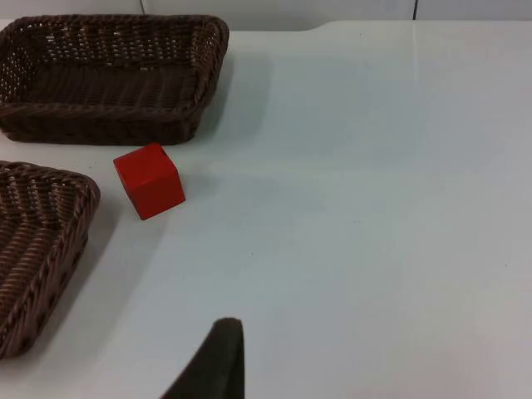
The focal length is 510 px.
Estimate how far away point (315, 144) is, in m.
0.570
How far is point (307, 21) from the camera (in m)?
0.742
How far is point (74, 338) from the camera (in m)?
0.434
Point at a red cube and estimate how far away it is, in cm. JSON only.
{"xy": [148, 174], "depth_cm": 48.9}
